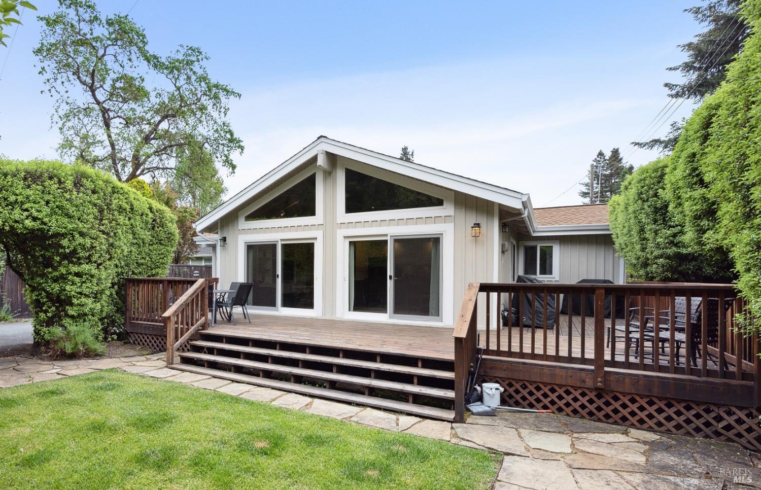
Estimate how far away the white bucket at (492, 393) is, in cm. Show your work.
Edges: (492, 382), (492, 407)
Actual size ≈ 26.5 cm
Apparent size = 407 − 382 = 25 px
Focal length ≈ 380 px
Depth = focal length × actual size ÷ apparent size = 380 × 26.5 ÷ 25 = 402.8 cm
